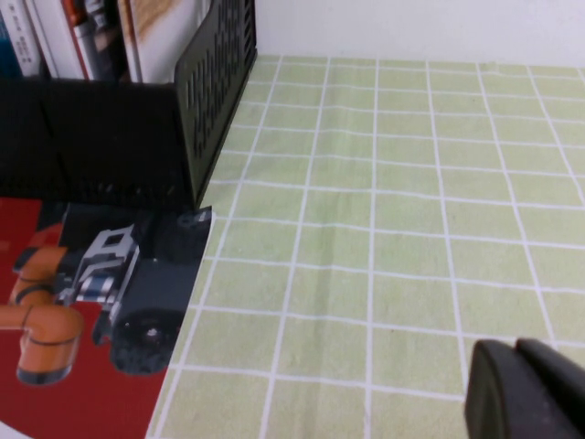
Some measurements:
Question: is the point at (291, 143) nearer to camera compared to the point at (297, 245)
Answer: Nope.

Question: Estimate depth: the point at (138, 347). Answer in cm. Tell me briefly.
Answer: Looks like 29.7 centimeters.

Question: How far is the point at (116, 76) from where the picture was taken? Answer in cm. Answer in a sentence.
Answer: It's roughly 33.7 centimeters from the lens.

Question: By what amount is the point at (294, 218) deeper than the point at (403, 322)? Answer in cm. Tell me briefly.
Answer: Estimated 6.7 centimeters.

Question: Are the camera and the point at (579, 199) more than 20 centimeters apart?
Answer: Yep.

